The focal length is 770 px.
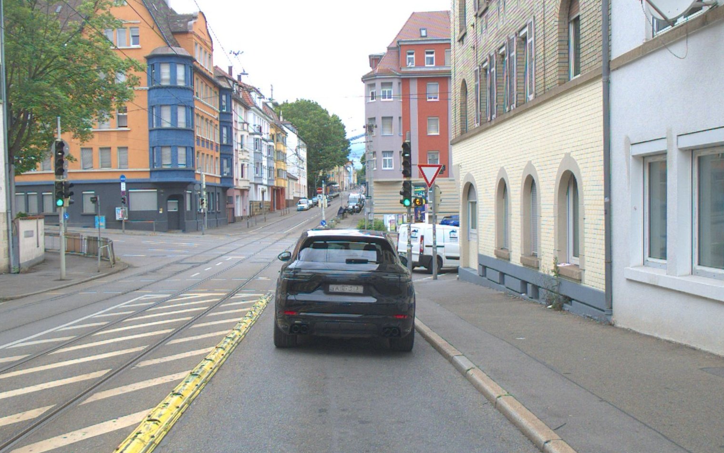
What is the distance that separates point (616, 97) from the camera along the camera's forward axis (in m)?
12.0

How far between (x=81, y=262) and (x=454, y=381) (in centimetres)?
2919

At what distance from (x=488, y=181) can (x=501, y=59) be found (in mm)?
3279

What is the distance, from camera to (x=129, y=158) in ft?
217

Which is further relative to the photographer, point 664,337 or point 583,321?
point 583,321

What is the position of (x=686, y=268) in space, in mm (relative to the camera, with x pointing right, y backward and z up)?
(4153, -9945, -507)

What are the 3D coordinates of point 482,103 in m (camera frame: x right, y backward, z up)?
(3.45, -22.08, 3.35)

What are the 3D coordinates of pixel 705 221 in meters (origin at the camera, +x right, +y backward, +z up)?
(4.34, -9.82, 0.06)

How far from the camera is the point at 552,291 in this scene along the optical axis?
15.3 m

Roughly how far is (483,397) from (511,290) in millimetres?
11416

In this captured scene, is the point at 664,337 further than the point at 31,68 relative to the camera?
No

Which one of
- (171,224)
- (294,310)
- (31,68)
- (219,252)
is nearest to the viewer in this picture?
(294,310)

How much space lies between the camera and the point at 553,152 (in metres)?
15.5

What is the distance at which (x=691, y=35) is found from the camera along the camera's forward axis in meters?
9.57

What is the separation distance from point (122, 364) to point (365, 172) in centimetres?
7058

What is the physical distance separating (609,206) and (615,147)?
2.91 ft

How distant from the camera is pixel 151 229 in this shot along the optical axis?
66.0 m

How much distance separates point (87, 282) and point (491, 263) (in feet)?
43.3

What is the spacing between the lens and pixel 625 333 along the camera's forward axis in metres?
11.2

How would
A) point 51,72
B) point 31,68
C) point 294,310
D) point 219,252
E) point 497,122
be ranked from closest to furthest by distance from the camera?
point 294,310 < point 497,122 < point 51,72 < point 31,68 < point 219,252

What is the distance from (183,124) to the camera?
65775mm

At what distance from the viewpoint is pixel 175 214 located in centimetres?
6731

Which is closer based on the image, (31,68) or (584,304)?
(584,304)
